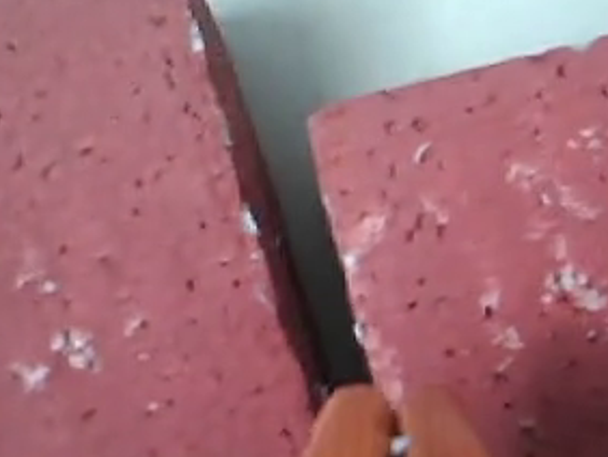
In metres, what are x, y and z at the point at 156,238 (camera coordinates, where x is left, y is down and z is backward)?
(0.022, 0.001, -0.163)

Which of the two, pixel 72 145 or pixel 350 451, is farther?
pixel 72 145

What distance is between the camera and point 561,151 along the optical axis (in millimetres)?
154

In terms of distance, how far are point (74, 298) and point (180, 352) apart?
18 millimetres

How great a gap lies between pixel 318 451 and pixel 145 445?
6.7cm

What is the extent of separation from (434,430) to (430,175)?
60 mm

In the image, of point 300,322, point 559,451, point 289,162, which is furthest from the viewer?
point 289,162

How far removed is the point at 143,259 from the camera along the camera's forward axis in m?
0.163

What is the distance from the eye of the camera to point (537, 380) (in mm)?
151

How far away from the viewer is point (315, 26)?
0.699 ft

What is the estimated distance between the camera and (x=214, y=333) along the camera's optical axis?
16.1 centimetres

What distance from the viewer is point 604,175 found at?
0.153 metres

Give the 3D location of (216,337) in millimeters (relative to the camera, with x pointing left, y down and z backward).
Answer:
(13, 16, -161)

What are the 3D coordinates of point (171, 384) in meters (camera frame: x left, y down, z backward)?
(0.020, 0.023, -0.161)

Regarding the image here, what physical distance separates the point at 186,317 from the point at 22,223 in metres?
0.029

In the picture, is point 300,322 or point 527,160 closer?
point 527,160

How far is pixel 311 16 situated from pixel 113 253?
2.93 inches

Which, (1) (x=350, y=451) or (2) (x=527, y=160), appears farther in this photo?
(2) (x=527, y=160)

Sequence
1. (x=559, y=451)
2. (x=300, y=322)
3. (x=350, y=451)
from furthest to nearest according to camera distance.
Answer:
(x=300, y=322)
(x=559, y=451)
(x=350, y=451)

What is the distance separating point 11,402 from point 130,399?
0.018 meters

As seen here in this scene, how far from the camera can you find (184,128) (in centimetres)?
16.4

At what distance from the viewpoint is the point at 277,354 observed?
160 mm

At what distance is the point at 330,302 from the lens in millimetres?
208
